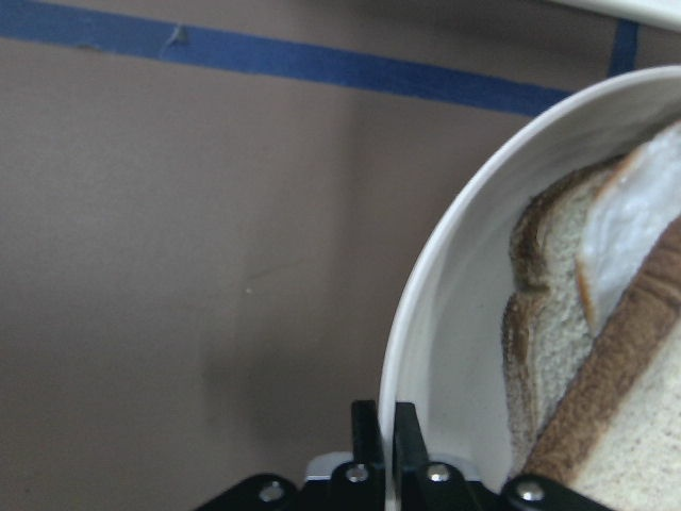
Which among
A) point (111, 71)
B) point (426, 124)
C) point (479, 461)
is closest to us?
point (111, 71)

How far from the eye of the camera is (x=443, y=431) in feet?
0.553

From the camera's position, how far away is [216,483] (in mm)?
160

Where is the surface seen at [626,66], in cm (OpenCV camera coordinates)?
(9.4, -6.4, 16.4)

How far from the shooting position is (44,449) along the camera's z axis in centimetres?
14.5

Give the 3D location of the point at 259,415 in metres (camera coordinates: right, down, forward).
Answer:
(-0.027, 0.051, 0.158)

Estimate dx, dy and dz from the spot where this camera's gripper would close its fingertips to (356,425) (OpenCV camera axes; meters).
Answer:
(-0.009, -0.010, -0.019)

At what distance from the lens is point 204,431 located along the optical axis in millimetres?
155

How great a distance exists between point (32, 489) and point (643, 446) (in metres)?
0.186

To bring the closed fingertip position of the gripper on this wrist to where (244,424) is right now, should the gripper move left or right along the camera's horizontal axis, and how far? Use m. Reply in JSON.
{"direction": "left", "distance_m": 0.044}

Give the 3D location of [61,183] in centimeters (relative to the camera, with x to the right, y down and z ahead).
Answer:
(-7.5, -2.0, 13.1)

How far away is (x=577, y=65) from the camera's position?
0.522ft

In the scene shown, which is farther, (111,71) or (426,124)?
(426,124)

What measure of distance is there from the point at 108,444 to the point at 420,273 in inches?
4.26

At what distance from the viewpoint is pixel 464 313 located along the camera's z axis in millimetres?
163

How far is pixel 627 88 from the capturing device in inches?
6.06

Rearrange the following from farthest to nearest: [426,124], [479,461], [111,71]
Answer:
[479,461], [426,124], [111,71]

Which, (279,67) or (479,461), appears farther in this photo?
(479,461)

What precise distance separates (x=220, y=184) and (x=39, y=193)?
0.047 meters

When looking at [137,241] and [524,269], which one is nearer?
[137,241]

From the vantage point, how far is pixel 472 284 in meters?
0.162

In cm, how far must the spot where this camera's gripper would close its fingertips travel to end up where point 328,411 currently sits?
1.9

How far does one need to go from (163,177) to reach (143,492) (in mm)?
99

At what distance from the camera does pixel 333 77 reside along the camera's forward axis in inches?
5.59

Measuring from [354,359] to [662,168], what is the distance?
111mm

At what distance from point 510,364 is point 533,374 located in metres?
0.010
